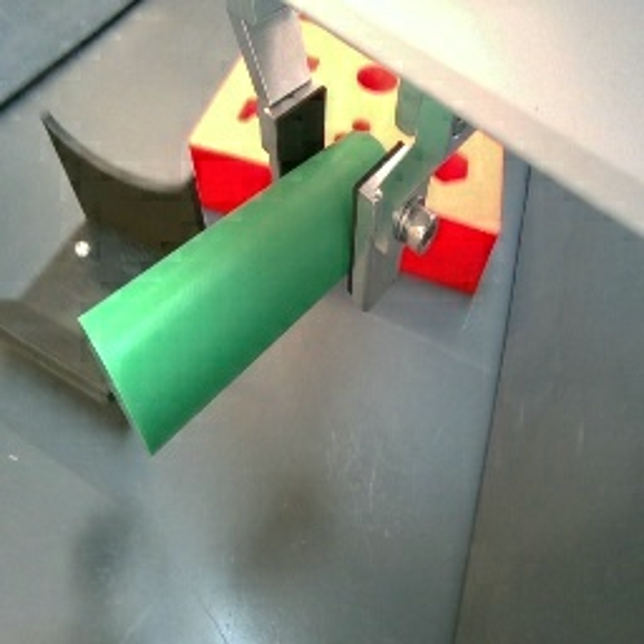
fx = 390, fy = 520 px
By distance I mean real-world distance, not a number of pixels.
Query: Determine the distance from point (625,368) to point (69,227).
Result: 0.389 m
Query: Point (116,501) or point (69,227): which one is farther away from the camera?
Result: point (69,227)
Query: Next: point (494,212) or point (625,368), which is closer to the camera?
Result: point (625,368)
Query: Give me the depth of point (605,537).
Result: 0.168 m
